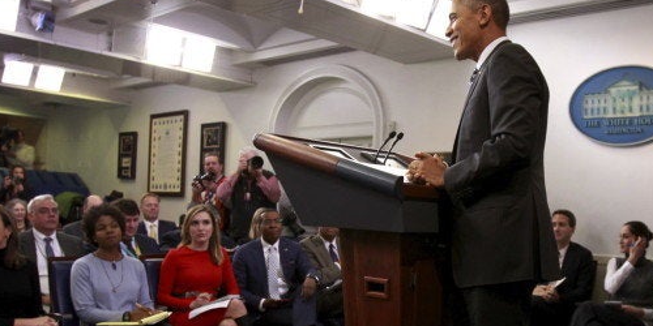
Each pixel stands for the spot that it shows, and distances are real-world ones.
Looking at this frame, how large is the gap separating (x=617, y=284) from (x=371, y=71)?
10.4 ft

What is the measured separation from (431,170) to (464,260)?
0.69 ft

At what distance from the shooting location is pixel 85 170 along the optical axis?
34.0 ft

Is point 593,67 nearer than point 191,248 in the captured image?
No

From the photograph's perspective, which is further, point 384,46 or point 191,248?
point 384,46

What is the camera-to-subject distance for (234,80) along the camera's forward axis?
7.67 metres

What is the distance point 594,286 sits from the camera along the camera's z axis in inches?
196

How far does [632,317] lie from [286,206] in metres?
2.68

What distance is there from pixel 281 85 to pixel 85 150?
13.9 ft

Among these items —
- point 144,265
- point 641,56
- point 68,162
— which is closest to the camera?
point 144,265

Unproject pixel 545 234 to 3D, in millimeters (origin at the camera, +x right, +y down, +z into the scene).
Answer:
(480, 156, 1530)

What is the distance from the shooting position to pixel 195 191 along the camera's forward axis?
6.33 m

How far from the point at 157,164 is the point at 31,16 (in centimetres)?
319

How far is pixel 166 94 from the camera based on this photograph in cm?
913

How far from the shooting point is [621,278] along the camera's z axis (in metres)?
4.49

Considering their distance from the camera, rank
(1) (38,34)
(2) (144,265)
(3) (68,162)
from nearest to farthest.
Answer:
1. (2) (144,265)
2. (1) (38,34)
3. (3) (68,162)

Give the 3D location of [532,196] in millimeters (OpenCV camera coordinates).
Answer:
(449, 73, 1524)

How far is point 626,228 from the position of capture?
4.64 metres

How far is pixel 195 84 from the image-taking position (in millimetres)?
7738

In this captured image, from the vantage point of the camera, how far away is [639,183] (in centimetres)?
497

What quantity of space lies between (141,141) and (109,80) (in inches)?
39.2

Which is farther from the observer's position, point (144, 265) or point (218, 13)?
point (218, 13)

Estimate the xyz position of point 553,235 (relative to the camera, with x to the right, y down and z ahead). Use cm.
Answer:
(50, 16, 155)
